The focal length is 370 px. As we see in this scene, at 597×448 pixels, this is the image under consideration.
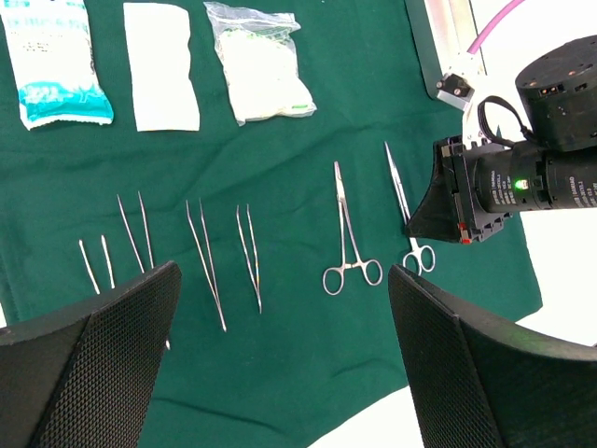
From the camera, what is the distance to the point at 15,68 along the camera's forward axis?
0.842 feet

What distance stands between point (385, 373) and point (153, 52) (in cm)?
39.0

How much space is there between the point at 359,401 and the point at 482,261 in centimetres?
25.1

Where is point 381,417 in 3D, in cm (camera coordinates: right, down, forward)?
(9.0, 20.6, 39.0)

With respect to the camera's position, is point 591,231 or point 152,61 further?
point 591,231

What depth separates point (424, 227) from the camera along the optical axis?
15.47 inches

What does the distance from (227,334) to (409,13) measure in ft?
1.463

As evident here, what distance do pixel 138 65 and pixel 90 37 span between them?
3.9 cm

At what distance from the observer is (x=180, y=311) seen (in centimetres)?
30.6

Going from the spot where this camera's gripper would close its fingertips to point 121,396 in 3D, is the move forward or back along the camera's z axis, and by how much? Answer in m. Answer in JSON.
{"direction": "back", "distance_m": 0.048}

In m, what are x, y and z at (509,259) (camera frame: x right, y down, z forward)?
(0.300, 0.046, 0.511)

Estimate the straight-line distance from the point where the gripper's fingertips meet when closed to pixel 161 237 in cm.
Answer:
18.9

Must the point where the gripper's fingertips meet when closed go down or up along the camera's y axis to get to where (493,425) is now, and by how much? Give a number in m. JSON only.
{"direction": "down", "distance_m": 0.020}

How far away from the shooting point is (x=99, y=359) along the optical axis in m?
0.090

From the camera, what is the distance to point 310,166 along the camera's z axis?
1.244ft

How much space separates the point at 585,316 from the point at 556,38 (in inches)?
18.75

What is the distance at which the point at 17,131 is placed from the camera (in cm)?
26.5

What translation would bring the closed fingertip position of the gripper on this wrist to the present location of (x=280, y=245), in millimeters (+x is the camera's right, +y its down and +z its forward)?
(-10, 0, 206)

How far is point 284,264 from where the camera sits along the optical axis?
0.355 meters

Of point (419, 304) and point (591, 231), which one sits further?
point (591, 231)

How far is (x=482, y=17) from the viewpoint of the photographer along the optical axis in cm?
53.5

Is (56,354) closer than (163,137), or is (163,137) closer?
(56,354)

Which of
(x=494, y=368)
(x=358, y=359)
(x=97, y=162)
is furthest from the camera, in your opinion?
(x=358, y=359)

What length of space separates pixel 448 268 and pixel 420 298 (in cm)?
37.8

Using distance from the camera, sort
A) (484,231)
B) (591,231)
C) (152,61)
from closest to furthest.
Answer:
1. (152,61)
2. (484,231)
3. (591,231)

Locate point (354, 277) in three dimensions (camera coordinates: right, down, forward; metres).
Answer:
(0.061, 0.055, 0.390)

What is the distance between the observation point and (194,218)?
0.320m
